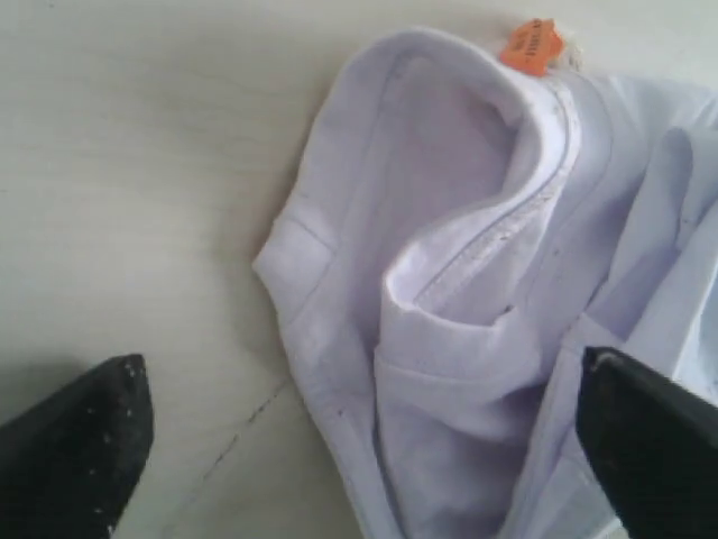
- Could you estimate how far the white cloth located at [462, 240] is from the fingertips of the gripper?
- 0.052m
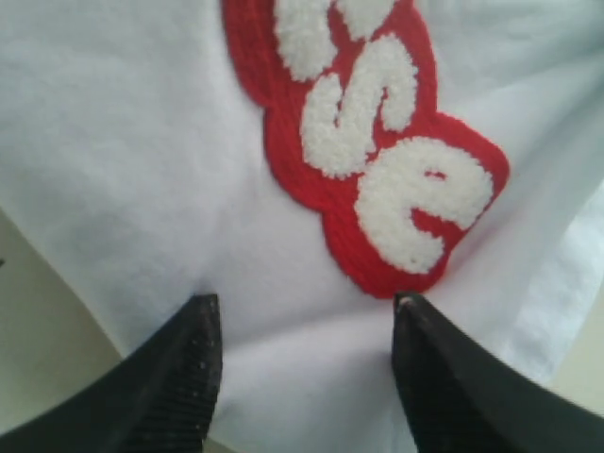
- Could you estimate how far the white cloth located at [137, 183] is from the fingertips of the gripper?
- 0.055m
